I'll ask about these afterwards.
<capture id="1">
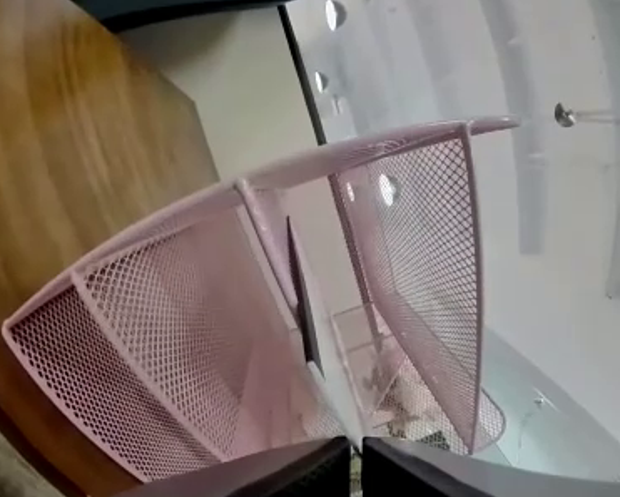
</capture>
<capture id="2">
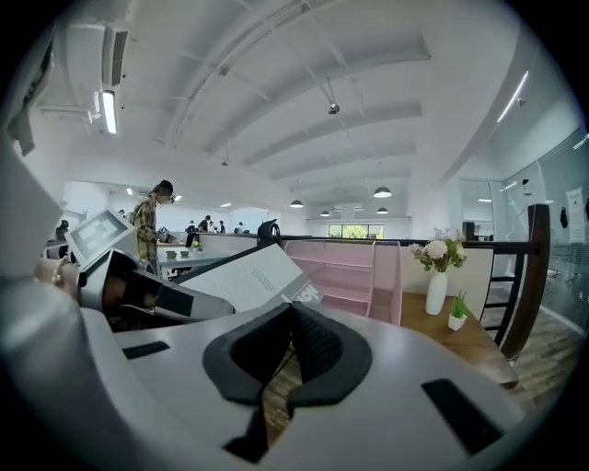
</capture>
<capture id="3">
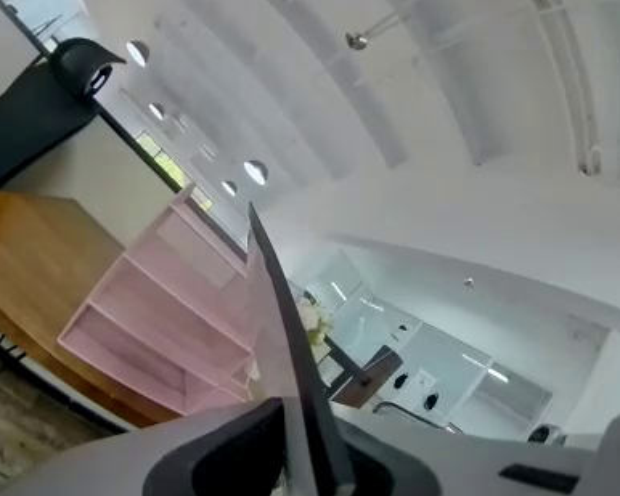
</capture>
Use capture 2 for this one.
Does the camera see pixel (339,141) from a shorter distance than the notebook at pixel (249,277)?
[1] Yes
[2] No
2
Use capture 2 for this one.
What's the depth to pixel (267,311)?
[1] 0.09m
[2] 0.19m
1
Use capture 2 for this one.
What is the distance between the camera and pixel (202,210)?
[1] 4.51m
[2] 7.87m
1
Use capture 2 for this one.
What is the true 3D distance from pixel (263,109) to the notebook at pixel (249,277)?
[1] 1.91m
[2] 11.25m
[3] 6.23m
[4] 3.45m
4
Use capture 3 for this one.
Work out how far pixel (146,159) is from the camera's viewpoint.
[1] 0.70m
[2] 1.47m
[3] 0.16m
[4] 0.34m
1
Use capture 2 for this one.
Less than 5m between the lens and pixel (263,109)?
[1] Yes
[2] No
1
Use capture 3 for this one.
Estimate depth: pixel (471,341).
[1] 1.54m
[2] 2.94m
2
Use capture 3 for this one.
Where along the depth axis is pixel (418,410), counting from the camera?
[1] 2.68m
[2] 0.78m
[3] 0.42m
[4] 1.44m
1
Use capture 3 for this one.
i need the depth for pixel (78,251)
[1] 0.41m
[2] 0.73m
1
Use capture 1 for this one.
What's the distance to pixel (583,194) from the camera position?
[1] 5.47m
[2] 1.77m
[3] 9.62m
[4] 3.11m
2
